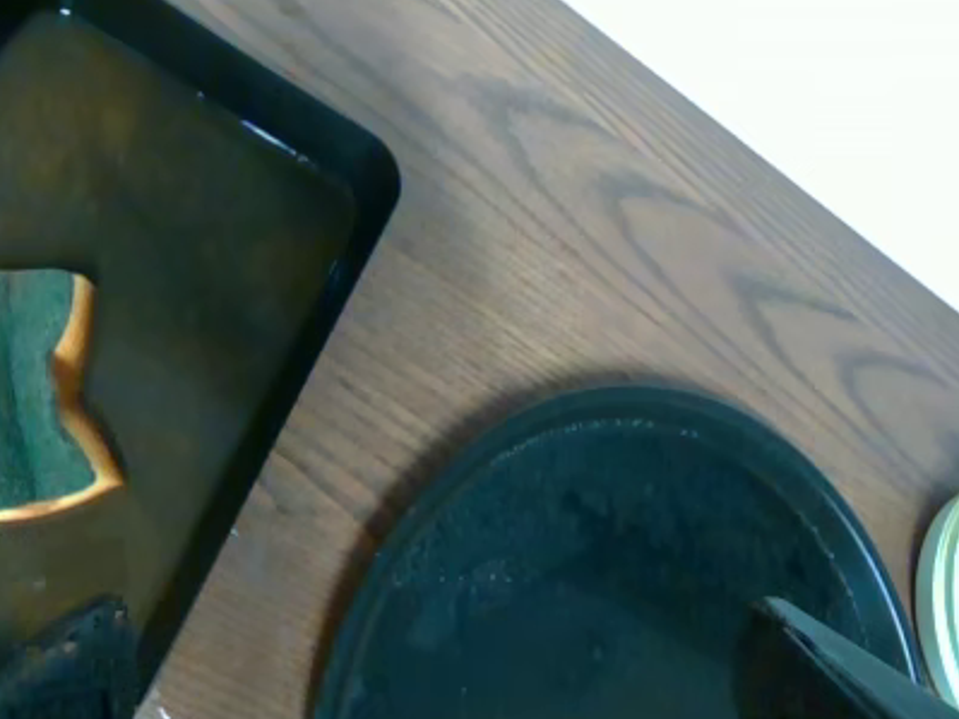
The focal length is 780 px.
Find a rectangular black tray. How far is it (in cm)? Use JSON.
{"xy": [75, 140], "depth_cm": 33.8}
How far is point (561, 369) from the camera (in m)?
0.418
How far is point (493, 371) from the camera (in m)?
0.401
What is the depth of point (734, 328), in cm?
47.6
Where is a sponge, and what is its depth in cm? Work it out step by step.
Pixel: (10, 313)
Edge pixels: (14, 272), (39, 516)
Apparent size = sqrt((39 - 14)^2 + (516 - 272)^2) = 245 px
Physical size: about 9.0 cm
Depth = focal length * physical size / apparent size = 780 * 9.0 / 245 = 28.7 cm
